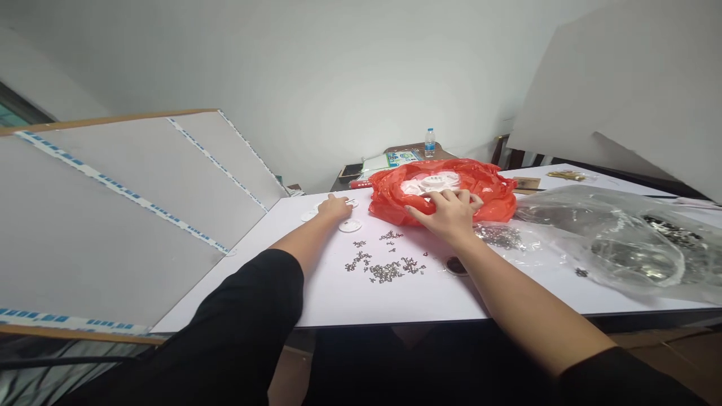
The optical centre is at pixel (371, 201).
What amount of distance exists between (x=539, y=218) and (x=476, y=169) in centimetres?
24.6

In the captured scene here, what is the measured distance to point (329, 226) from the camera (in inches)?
17.41

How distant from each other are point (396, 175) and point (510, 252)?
1.120 feet

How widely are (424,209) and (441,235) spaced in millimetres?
72

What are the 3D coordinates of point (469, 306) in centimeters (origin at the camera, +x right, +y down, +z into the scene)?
(16.0, 22.7, 29.0)

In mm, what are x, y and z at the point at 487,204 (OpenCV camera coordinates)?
(265, 6, 405)

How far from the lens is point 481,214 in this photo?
0.407 metres

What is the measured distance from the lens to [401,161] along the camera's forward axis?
113.8cm

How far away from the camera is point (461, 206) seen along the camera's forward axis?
0.315m

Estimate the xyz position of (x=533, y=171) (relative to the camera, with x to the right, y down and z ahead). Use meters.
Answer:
(0.634, -0.159, 0.691)

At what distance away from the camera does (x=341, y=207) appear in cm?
50.1

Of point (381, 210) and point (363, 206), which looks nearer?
point (381, 210)

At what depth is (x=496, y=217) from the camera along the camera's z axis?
41.5cm

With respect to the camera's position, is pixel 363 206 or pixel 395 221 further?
pixel 363 206

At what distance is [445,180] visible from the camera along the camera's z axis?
0.543m

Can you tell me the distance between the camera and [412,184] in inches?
23.19

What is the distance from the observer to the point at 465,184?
0.469 metres

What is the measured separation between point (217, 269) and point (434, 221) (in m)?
0.591

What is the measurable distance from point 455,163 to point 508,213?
31.1cm

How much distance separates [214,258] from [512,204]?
80.4 cm
